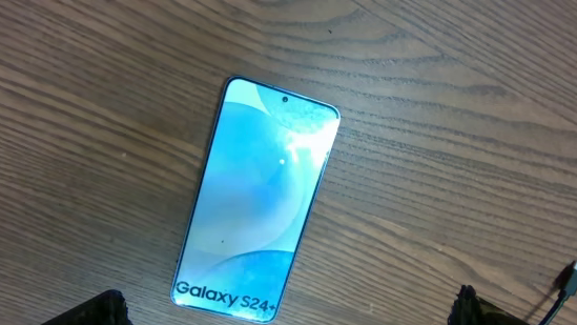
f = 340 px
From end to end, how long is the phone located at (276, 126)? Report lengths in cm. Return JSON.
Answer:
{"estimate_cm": 15.7}
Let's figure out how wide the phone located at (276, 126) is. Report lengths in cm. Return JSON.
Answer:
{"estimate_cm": 7.3}
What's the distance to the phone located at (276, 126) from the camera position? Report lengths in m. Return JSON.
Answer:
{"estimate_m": 0.216}
